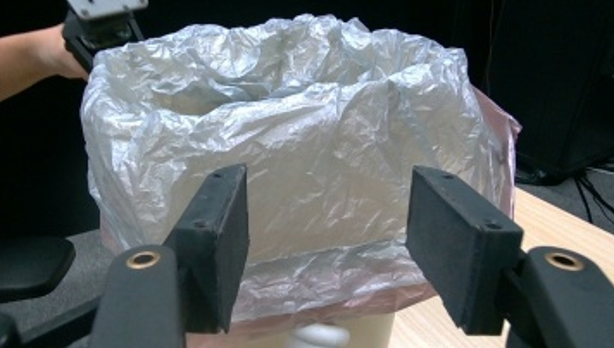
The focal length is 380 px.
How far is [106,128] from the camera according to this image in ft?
0.445

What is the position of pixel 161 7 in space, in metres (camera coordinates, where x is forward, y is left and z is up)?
(1.106, 0.440, 0.503)

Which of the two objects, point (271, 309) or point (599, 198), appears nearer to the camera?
point (271, 309)

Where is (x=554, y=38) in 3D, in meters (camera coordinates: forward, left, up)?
(1.453, -0.952, 0.522)

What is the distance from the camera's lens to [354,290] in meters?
0.158

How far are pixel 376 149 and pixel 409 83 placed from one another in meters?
0.032

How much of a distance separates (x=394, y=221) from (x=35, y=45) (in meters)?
0.464

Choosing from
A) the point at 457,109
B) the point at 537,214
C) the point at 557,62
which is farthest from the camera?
the point at 557,62

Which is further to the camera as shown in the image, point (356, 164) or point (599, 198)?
point (599, 198)

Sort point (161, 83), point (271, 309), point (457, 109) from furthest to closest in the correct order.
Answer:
point (161, 83), point (457, 109), point (271, 309)

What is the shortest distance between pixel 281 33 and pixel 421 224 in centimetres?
24.3

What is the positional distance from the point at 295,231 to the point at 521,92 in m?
1.767

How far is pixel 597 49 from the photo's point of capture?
1.383 metres

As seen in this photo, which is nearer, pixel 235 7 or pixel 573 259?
pixel 573 259

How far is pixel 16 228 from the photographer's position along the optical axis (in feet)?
4.080

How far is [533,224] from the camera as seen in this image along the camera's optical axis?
21.25 inches

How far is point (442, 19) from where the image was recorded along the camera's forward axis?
1.536 meters

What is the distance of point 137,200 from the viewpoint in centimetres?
12.6

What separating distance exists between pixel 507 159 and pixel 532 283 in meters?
0.150

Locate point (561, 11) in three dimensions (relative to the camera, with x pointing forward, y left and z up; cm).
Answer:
(140.4, -94.7, 60.8)

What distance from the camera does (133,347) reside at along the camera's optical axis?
4.8 cm

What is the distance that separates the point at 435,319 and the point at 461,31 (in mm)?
1433

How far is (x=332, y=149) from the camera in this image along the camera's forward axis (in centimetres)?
14.4
